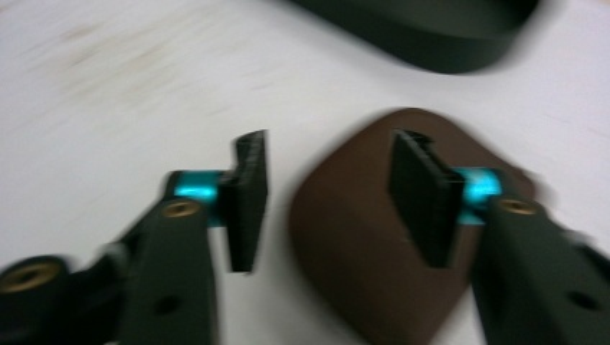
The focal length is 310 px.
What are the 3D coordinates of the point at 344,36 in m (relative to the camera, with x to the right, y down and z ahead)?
(0.030, -0.102, 0.235)

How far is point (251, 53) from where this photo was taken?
0.222 metres

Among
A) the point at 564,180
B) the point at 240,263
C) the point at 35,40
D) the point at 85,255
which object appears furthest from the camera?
the point at 35,40

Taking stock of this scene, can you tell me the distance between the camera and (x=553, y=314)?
47 millimetres

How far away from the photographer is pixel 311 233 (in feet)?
0.494

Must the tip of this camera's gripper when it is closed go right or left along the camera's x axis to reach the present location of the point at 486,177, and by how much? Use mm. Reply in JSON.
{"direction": "right", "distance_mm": 39}

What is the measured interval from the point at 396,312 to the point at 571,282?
0.278 ft

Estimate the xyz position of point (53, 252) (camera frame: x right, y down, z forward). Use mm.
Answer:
(-116, 37, 143)

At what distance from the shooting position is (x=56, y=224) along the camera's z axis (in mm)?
151

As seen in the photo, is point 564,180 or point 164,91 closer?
point 564,180

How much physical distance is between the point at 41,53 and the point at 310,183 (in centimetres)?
21.2

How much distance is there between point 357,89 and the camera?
205 millimetres

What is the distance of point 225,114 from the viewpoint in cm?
19.0

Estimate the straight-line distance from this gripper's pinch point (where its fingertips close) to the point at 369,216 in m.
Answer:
0.051

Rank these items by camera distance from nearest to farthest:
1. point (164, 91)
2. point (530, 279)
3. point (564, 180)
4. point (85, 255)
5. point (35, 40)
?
point (530, 279), point (85, 255), point (564, 180), point (164, 91), point (35, 40)

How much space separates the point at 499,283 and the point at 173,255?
0.065 meters

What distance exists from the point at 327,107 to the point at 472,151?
0.293 feet

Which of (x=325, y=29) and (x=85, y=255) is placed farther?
(x=325, y=29)

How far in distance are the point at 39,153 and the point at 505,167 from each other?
0.855 ft

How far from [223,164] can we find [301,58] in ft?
0.330

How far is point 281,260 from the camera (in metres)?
0.145

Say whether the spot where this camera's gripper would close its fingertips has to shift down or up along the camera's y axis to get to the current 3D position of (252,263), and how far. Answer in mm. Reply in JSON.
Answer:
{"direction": "down", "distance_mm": 20}

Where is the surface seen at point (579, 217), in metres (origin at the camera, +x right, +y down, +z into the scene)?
(0.142, 0.024, 0.161)

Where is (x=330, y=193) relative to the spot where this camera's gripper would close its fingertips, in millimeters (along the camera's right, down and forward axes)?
(4, 4, 50)

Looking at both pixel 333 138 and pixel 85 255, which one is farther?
pixel 333 138

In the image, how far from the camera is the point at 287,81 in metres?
0.208

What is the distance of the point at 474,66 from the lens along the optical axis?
21.7 centimetres
